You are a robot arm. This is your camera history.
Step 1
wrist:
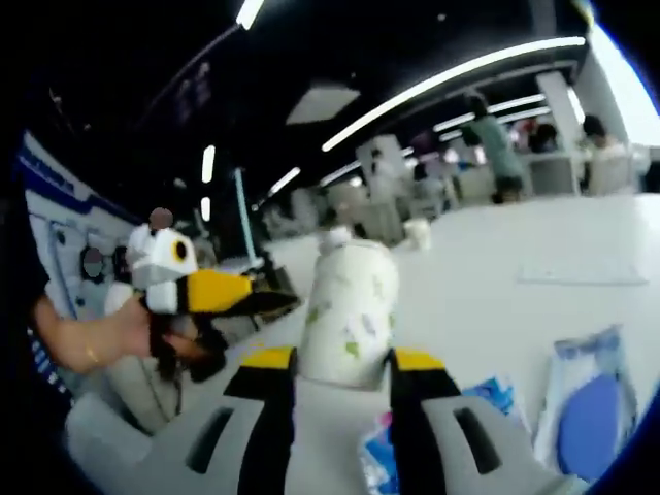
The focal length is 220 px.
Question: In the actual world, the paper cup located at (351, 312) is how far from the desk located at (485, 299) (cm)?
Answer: 29.7

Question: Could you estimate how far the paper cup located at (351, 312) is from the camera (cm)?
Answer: 10.6

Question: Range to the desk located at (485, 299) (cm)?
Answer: 28.9

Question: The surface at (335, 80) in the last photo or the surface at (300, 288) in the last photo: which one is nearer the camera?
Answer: surface at (300, 288) in the last photo

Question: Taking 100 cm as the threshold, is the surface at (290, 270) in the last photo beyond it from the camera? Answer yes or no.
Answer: yes

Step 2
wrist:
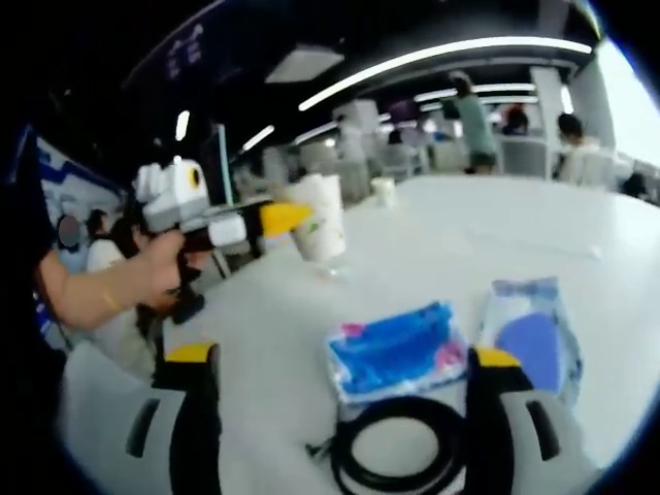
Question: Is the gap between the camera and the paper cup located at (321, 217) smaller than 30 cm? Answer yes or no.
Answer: yes

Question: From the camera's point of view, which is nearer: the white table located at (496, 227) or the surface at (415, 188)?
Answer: white table located at (496, 227)

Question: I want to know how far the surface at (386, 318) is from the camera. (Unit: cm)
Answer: 26.4

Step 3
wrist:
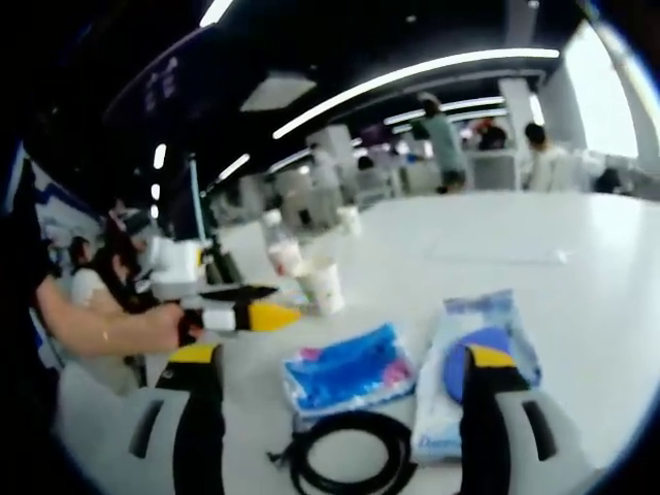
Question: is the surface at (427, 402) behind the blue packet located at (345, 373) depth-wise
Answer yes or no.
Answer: no

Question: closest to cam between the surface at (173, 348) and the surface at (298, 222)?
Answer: surface at (173, 348)

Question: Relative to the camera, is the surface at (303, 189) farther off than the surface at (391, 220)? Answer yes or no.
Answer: yes

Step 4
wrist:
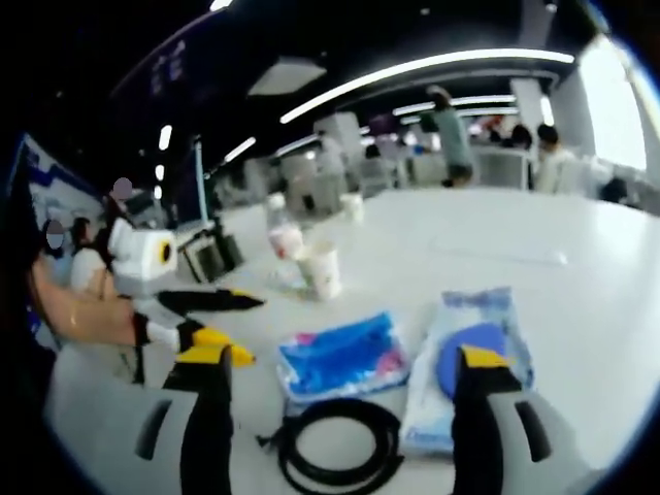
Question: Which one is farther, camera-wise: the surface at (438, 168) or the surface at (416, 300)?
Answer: surface at (438, 168)

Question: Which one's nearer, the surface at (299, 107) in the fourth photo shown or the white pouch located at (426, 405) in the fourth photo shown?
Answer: white pouch located at (426, 405) in the fourth photo shown

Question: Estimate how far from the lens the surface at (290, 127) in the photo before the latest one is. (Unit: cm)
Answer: 429.6

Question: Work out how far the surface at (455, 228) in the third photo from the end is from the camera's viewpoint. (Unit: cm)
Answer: 42.8

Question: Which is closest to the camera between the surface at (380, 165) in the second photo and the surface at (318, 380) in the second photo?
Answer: surface at (318, 380) in the second photo

